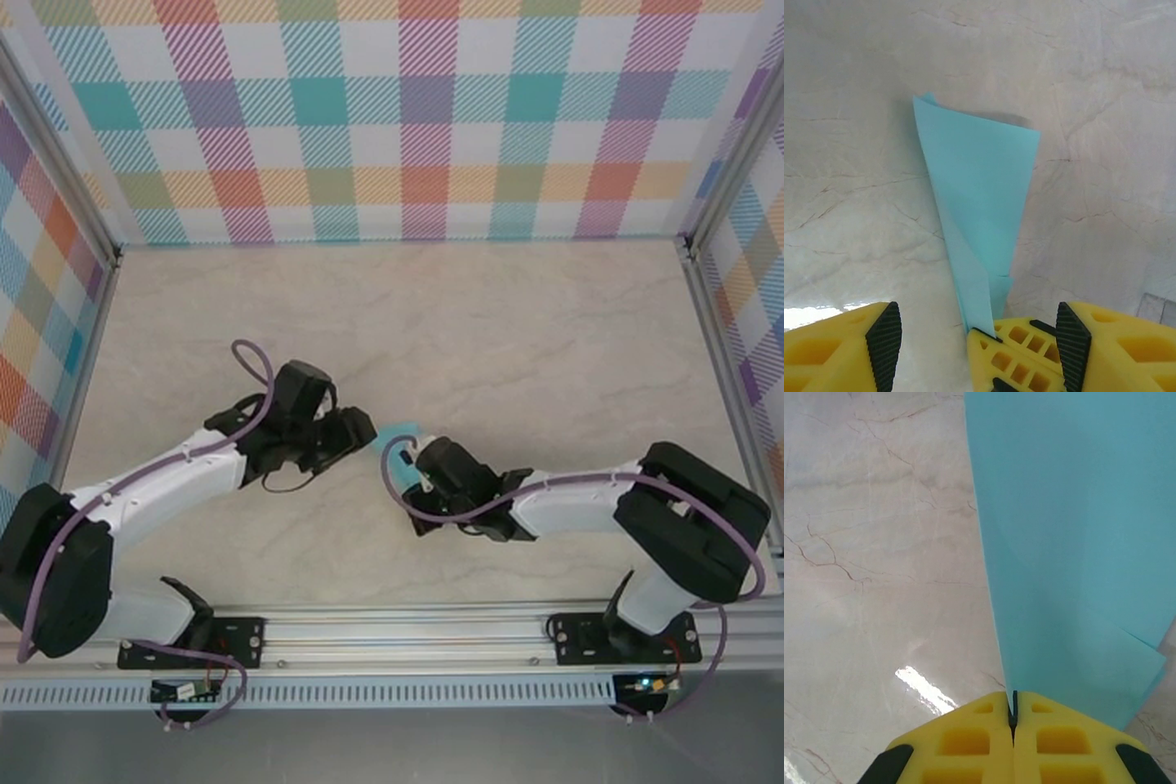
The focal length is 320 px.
How far does the hand need to go straight ahead to be even with the paper plane at (1102, 547)? Tell me briefly.
Answer:
Estimated 2.7 centimeters.
to point at the paper plane at (1102, 547) how must the gripper move in left right and up down
Reply in plain English.
Answer:
Needs 2.8 centimeters right and 4.0 centimeters up to point at the paper plane at (1102, 547).
